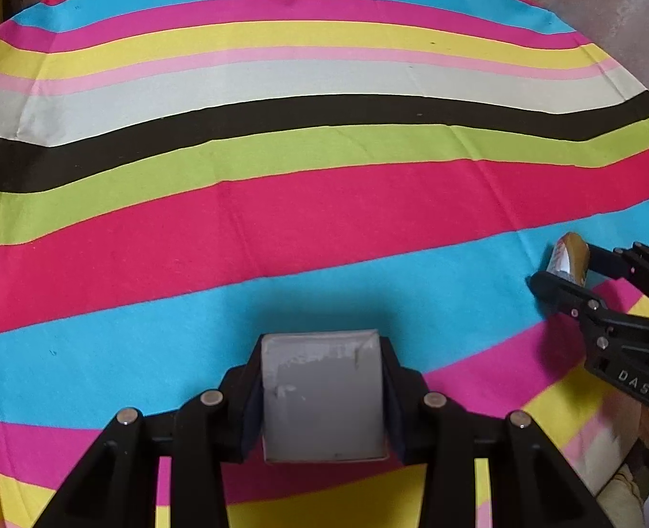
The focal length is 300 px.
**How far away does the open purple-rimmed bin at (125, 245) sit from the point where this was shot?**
no open purple-rimmed bin visible

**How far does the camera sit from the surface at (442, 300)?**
around 147 mm

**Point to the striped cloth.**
(273, 217)

